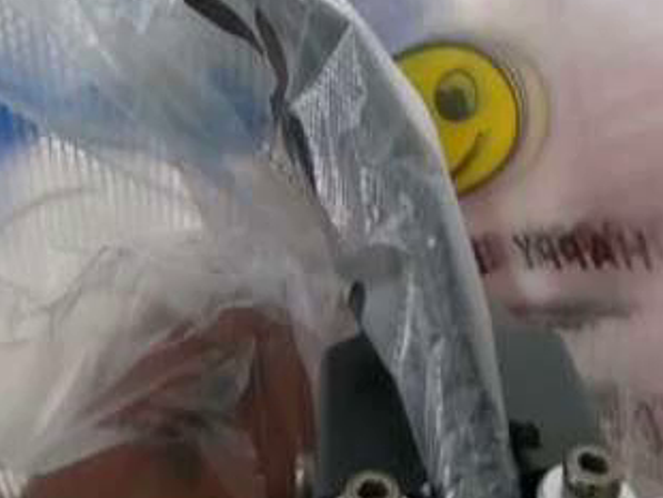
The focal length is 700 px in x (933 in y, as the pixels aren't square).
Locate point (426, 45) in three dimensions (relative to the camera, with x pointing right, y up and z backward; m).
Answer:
(0.048, 0.075, -0.350)

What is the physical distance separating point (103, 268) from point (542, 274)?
0.744 feet

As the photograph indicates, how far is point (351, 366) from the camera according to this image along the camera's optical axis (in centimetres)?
11.5

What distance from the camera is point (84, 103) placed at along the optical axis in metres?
0.163

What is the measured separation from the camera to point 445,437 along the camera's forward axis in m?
0.094

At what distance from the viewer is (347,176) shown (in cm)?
11.1

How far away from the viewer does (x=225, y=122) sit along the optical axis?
151 millimetres

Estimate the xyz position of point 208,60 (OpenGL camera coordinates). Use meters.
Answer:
(-0.025, 0.028, -0.143)

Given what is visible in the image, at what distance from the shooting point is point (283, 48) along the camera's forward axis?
117mm

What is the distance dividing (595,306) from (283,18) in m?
0.249

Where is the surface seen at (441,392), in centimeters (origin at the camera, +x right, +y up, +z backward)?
(1.5, -1.5, -9.6)

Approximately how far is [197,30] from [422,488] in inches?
3.20

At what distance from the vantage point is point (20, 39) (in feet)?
0.518

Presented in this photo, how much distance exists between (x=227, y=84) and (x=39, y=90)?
51 mm

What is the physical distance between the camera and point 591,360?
33.1cm

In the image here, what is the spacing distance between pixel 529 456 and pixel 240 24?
7.6 cm

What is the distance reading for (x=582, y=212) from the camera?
0.316 meters
